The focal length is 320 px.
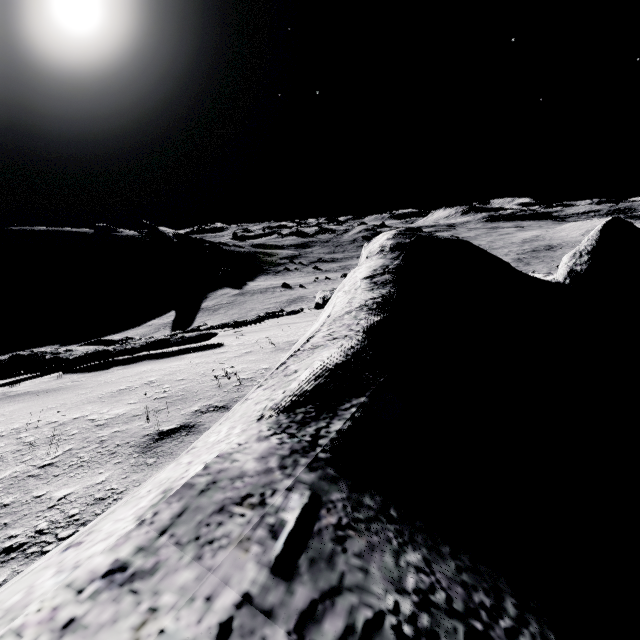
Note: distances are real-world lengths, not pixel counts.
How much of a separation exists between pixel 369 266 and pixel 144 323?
6089cm

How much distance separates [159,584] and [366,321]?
6.51 ft

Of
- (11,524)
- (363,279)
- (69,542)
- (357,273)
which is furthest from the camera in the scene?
(357,273)

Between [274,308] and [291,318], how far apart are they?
129ft

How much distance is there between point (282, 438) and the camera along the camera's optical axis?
4.75 feet

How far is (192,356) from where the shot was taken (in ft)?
15.5

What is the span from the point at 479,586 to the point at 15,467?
8.17ft

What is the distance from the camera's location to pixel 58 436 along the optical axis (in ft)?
7.49

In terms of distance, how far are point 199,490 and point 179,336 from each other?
4750mm

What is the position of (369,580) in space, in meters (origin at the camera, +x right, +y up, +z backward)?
(0.14, -0.73, -0.90)

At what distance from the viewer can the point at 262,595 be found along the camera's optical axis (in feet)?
2.76

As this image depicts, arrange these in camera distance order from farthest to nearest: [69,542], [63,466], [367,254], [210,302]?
[210,302], [367,254], [63,466], [69,542]

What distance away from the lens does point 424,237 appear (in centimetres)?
462

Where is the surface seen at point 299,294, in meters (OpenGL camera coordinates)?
(-3.79, 4.71, -59.09)

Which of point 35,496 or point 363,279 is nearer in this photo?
point 35,496

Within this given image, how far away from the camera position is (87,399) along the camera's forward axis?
9.94 feet

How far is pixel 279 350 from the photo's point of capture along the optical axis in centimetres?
431

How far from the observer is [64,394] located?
3340 millimetres

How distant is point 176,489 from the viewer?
1198 mm

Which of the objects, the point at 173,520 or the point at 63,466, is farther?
the point at 63,466

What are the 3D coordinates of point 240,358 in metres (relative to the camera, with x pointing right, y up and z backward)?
(-1.01, -0.49, -4.07)

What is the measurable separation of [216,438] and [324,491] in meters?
0.66
